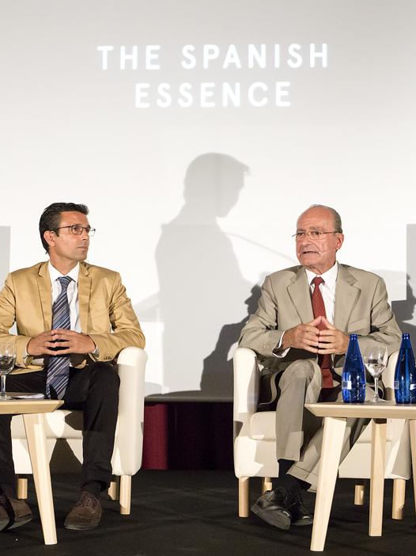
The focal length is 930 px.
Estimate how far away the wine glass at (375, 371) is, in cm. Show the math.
Edges: (378, 344), (373, 401)
Real size ~ 17.1 cm
Apparent size = sqrt((378 - 373)**2 + (401 - 344)**2) = 57 px
Depth = focal length * real size / apparent size = 930 * 17.1 / 57 = 279.0 cm
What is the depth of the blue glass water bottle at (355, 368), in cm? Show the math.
Edges: (353, 334), (353, 403)
Real size ~ 21.3 cm
Apparent size = 403 - 334 = 69 px
Depth = focal length * real size / apparent size = 930 * 21.3 / 69 = 287.1 cm
